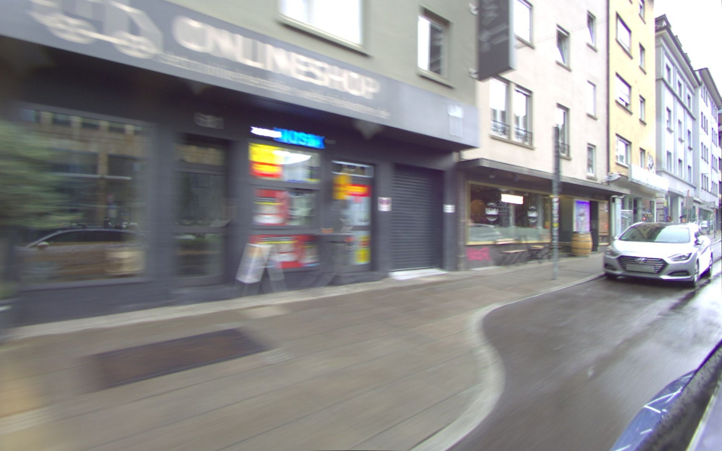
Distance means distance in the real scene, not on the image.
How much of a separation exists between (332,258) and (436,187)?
407cm

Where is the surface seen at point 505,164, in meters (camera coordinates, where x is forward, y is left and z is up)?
(10.31, -4.11, 1.52)

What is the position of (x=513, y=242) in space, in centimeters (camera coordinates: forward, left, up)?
(1204, -506, -66)

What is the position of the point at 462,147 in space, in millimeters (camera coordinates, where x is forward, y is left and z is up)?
(9934, -2824, 1886)

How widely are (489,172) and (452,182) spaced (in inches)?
65.1

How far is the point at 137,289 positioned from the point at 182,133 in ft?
8.28

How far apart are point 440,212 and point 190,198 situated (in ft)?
21.2

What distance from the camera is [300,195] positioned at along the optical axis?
7539 millimetres

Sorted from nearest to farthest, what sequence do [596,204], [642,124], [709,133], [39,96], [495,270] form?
[39,96] → [495,270] → [596,204] → [642,124] → [709,133]

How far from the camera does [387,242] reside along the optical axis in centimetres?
866

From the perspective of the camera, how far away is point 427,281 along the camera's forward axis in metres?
8.23

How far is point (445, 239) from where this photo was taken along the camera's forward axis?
1002 centimetres

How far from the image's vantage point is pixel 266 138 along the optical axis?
6.88 metres

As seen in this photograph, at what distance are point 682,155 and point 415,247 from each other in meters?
30.7

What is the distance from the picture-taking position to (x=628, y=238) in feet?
32.3

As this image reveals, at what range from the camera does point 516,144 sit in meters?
12.3

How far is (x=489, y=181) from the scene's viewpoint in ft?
36.5

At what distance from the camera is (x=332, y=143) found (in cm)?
778

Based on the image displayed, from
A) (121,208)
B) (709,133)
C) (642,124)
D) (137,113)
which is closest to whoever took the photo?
(137,113)

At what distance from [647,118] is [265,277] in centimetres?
2458

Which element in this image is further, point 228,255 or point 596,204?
point 596,204

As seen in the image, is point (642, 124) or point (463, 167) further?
point (642, 124)

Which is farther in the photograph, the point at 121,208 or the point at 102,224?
the point at 102,224
